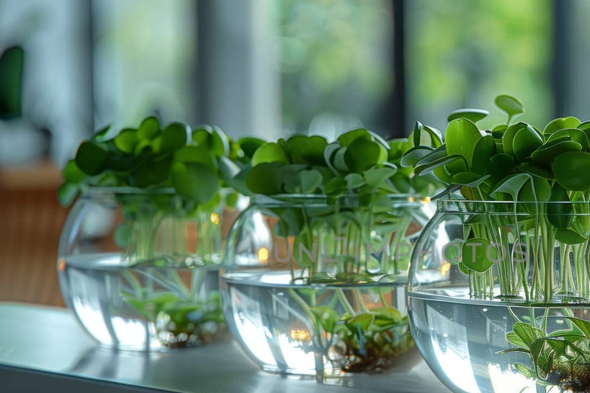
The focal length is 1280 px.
Q1. How far is the round glass bowl at pixel (547, 301) away from the round green leaf at pixel (553, 151) (cm)?
A1. 8

Q2. What's the depth to pixel (362, 236) (cm)?
A2. 83

Q3. What distance separates the round glass bowl at pixel (547, 301) from the camera (cm)?
A3. 70

Q4. camera to the glass rim at pixel (546, 205) longer than camera to pixel (241, 305)?
A4. No

Q5. Compute the depth of the round green leaf at pixel (553, 151) in camera coordinates. (in cm)
A5. 68

Q6. distance from camera to pixel (306, 311) (cm)?
A6. 81

